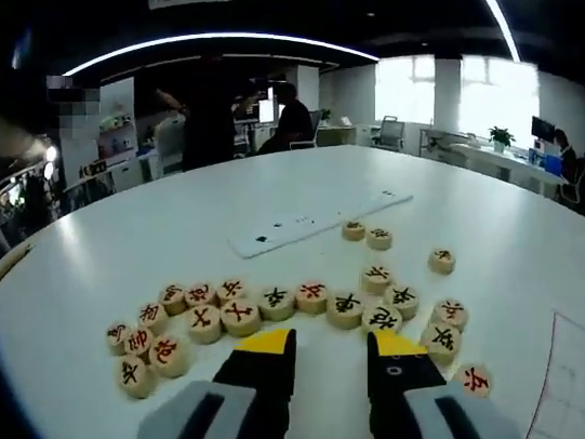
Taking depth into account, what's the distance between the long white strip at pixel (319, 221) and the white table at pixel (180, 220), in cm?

about 21.4 centimetres

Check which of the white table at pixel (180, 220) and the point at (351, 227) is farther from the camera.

the white table at pixel (180, 220)

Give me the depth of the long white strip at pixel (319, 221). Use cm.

about 28.8 centimetres

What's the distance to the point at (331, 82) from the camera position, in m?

about 5.936 metres

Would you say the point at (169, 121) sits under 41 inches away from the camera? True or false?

false

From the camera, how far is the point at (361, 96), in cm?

about 520.7 centimetres

